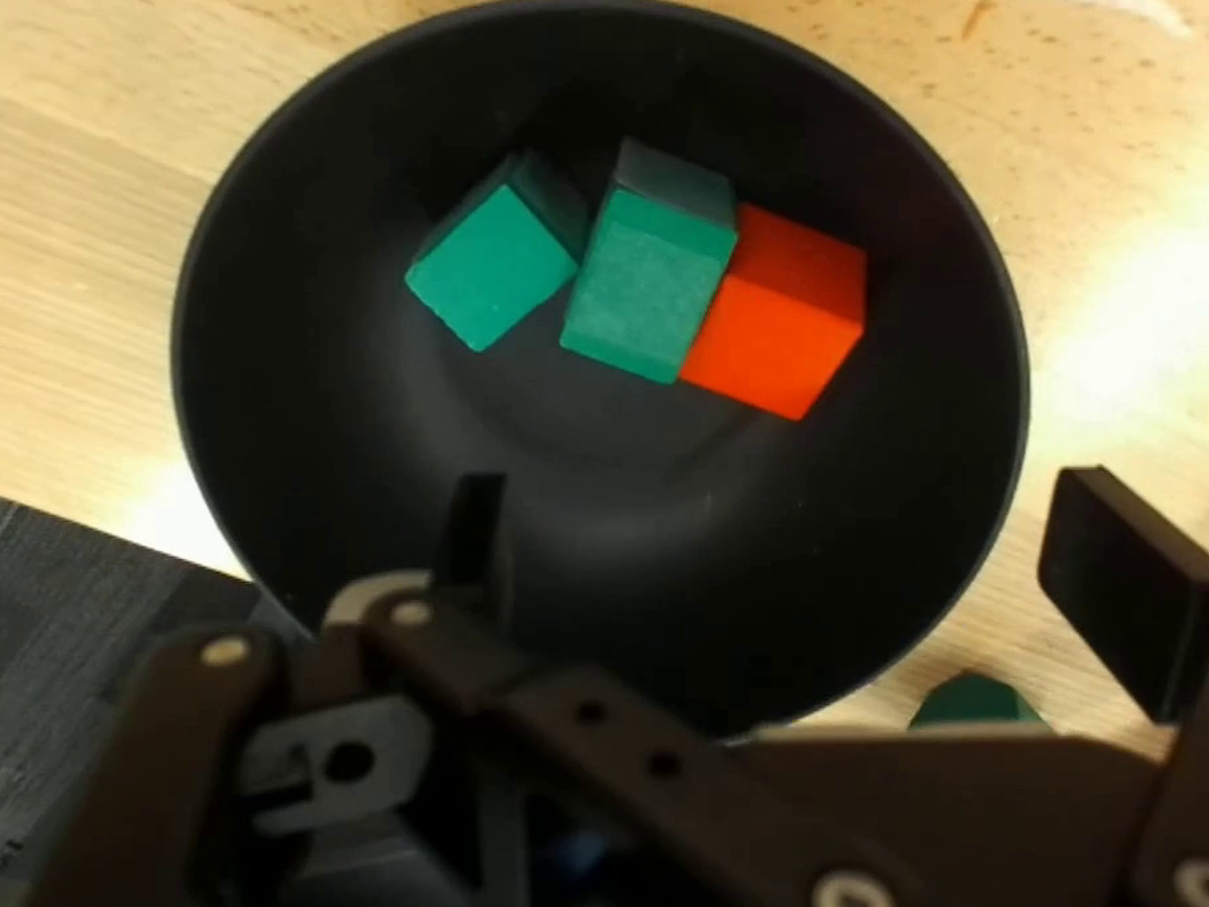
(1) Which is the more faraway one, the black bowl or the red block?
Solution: The black bowl
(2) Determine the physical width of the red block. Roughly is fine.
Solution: 3 cm
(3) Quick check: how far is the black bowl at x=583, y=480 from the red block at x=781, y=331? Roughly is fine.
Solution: 8 cm
